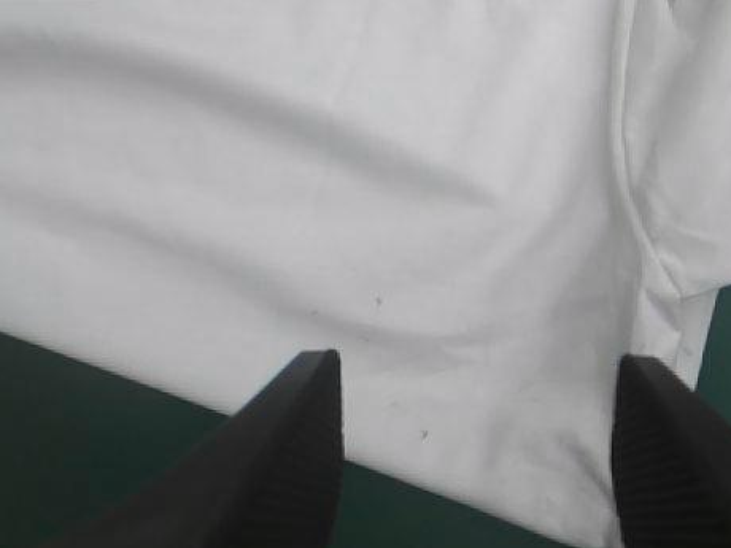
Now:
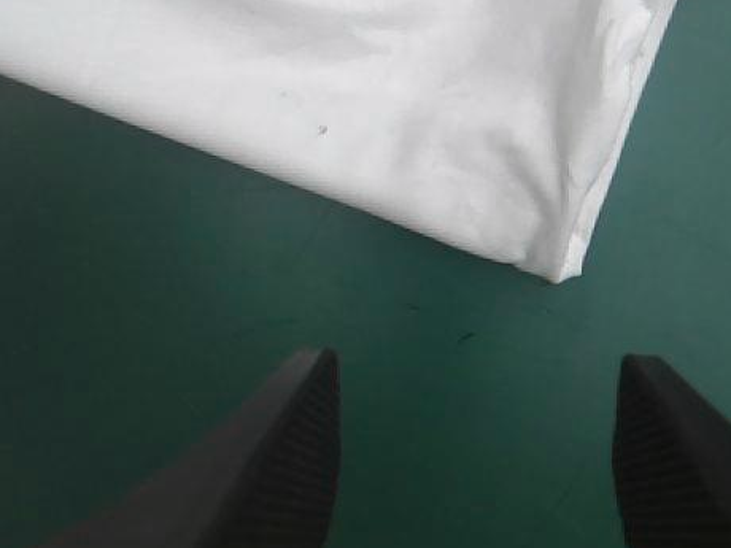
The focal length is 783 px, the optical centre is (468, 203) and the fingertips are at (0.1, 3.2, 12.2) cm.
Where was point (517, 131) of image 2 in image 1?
[581, 433]
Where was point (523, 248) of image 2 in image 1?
[601, 537]
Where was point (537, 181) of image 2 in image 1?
[602, 478]
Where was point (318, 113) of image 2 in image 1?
[421, 420]
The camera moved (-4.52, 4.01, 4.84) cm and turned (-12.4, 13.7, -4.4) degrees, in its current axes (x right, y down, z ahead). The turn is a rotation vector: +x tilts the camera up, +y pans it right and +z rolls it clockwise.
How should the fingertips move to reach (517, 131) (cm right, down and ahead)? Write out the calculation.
Match in image 1: (581, 433)
Lens distortion: small
Corrected for the turn = (581, 433) rotated by (12.4, -13.7, 4.4) degrees = (381, 257)
Disparity in x = 381 - 517 = -136 px
Pixels from centre = 381 - 468 = -87 px
Depth = (focal length * move right - pixels from centre * move ahead) / disparity = (783 * (-4.52) - (-87) * 4.84) / (-136) = (-3539.16 - (-421.08)) / (-136) = -3118.08 / (-136) = 22.9 cm
Right of the camera = (x - centre x) * depth / focal length = (517 - 468) * 22.9 / 783 = 1.4 cm
Down from the camera = (y - centre y) * depth / focal length = (131 - 203) * 22.9 / 783 = -2.1 cm
From the fingertips = (right, down, depth) - fingertips = (1.4, -2.1, 22.9) - (0.1, 3.2, 12.2) = (1.3, -5.3, 10.7) cm
Between the fingers? no
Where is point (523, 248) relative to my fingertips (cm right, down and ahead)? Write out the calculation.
Match in image 1: (601, 537)
Lens distortion: small
Corrected for the turn = (601, 537) rotated by (12.4, -13.7, 4.4) degrees = (392, 350)
Disparity in x = 392 - 523 = -131 px
Pixels from centre = 392 - 468 = -76 px
Depth = (focal length * move right - pixels from centre * move ahead) / disparity = (783 * (-4.52) - (-76) * 4.84) / (-131) = (-3539.16 - (-367.84)) / (-131) = -3171.32 / (-131) = 24.2 cm
Right of the camera = (x - centre x) * depth / focal length = (523 - 468) * 24.2 / 783 = 1.7 cm
Down from the camera = (y - centre y) * depth / focal length = (248 - 203) * 24.2 / 783 = 1.4 cm
From the fingertips = (right, down, depth) - fingertips = (1.7, 1.4, 24.2) - (0.1, 3.2, 12.2) = (1.6, -1.8, 12.0) cm
Between the fingers? no
